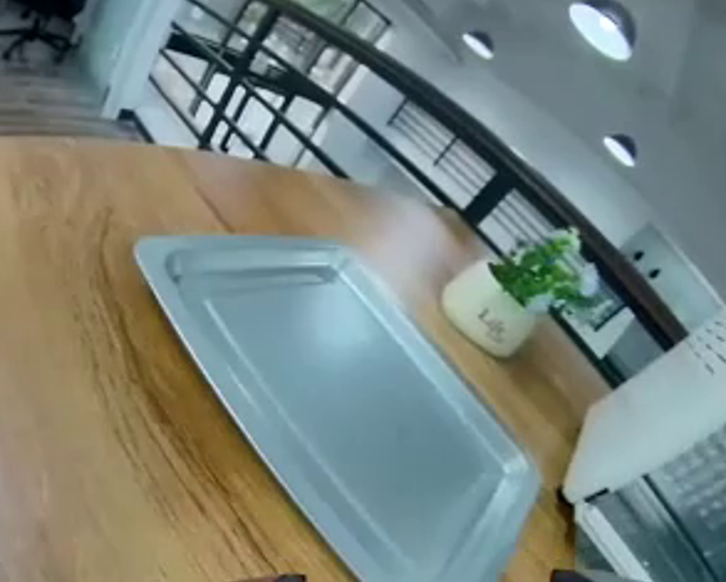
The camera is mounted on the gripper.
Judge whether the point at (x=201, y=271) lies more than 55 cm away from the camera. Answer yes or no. No
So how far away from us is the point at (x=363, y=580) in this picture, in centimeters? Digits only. 14.6
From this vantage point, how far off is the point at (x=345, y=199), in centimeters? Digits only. 56.4
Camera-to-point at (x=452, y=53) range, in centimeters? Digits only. 542.0
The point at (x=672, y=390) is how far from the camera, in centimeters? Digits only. 28.2
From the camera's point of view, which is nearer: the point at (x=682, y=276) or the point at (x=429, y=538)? point at (x=429, y=538)
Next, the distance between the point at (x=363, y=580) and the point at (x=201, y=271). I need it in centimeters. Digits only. 23.6
